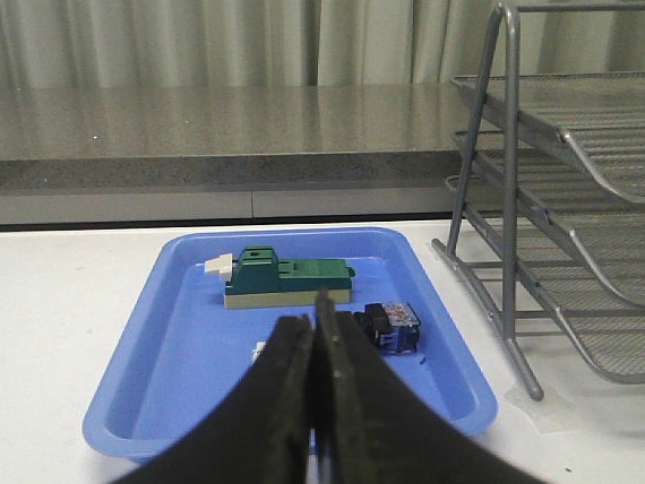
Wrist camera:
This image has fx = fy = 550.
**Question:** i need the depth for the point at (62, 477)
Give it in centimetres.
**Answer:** 34.9 centimetres

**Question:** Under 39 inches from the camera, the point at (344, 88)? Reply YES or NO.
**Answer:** NO

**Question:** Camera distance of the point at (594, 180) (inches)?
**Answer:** 13.7 inches

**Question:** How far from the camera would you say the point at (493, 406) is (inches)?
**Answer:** 14.3 inches

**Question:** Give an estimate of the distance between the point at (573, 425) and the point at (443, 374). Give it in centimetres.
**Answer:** 9.1 centimetres

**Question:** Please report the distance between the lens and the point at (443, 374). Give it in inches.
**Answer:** 16.5 inches

